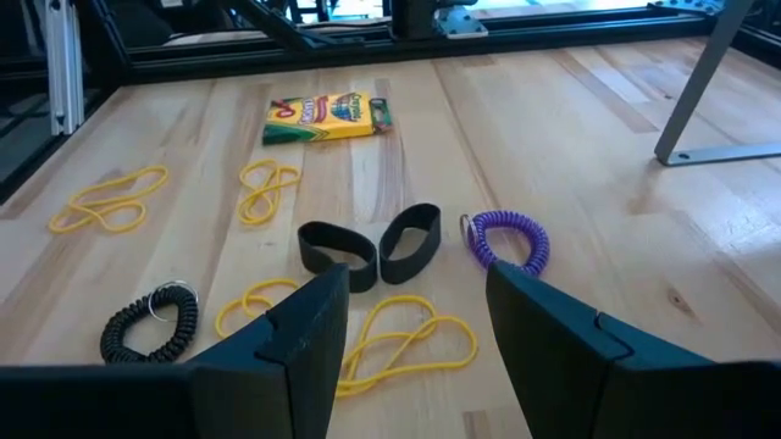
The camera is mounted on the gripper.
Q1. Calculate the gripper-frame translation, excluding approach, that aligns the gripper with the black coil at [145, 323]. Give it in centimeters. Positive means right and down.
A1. -14.4, 7.5

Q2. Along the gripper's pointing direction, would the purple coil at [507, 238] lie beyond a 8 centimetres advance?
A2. Yes

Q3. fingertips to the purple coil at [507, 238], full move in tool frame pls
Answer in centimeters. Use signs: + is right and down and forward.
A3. 6.4, 4.5, 13.6

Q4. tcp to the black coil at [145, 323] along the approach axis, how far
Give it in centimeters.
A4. 8.6

